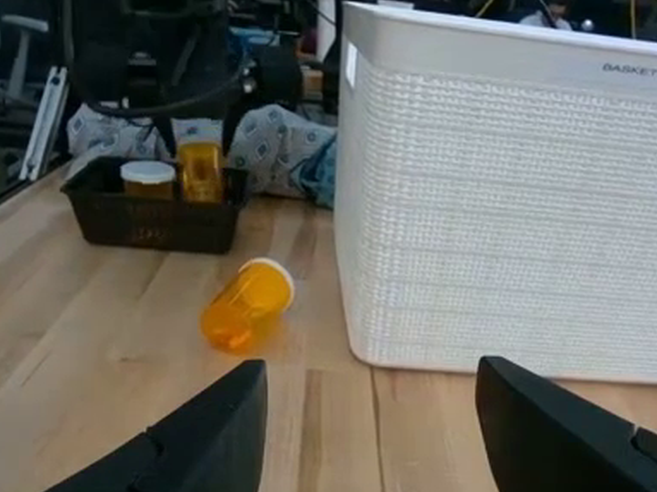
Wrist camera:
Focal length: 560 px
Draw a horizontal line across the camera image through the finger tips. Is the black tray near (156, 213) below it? no
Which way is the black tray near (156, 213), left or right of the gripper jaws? left
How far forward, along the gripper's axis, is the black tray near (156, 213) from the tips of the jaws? 37.8 centimeters
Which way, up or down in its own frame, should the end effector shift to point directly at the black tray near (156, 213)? down
